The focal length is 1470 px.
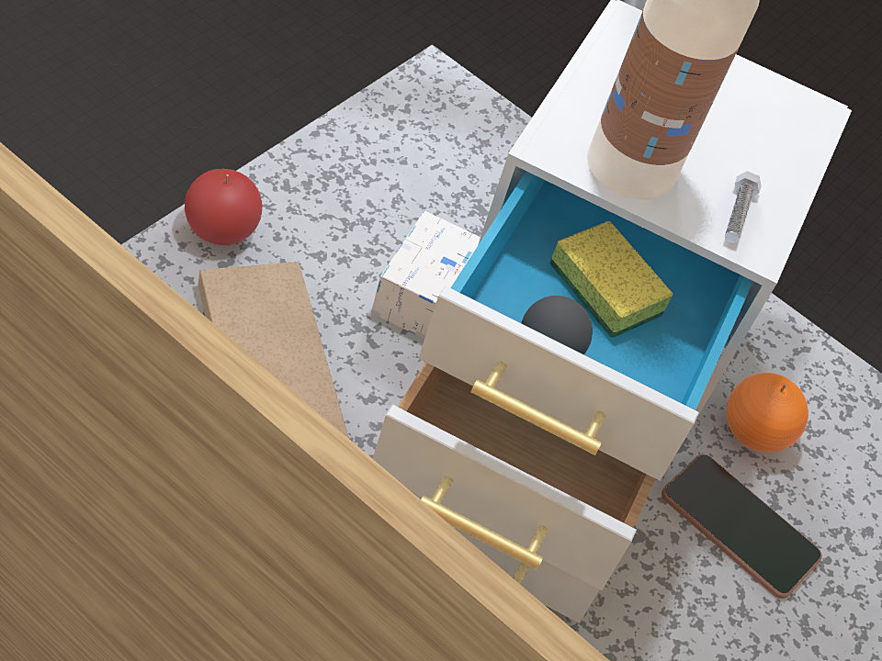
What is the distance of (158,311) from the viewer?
700 millimetres

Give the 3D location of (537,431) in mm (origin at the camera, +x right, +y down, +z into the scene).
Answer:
(82, 86, 1244)

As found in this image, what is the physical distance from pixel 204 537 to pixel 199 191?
0.65 m

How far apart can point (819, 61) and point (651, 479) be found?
2345 millimetres

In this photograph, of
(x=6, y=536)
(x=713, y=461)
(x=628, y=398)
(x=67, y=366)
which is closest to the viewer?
(x=67, y=366)

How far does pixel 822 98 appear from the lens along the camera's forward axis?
130.4 centimetres

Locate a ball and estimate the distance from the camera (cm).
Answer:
[560,321], 112.9 cm

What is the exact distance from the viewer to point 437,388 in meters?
1.25

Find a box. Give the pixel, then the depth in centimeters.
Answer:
(422,273), 139.0 centimeters

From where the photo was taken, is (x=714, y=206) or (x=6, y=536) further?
(x=714, y=206)

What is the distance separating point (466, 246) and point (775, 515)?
1.266ft

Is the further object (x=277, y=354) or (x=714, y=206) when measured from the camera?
(x=277, y=354)

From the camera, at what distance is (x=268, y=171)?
1.51 meters

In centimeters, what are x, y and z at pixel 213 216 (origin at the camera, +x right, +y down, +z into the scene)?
(-21.4, -10.8, 138.6)

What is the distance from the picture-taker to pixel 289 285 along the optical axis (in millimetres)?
1391

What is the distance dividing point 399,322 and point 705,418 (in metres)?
0.31

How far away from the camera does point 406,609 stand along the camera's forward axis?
68.6 cm

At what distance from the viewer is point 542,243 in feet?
4.11

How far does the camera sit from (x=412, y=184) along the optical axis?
1.54 m
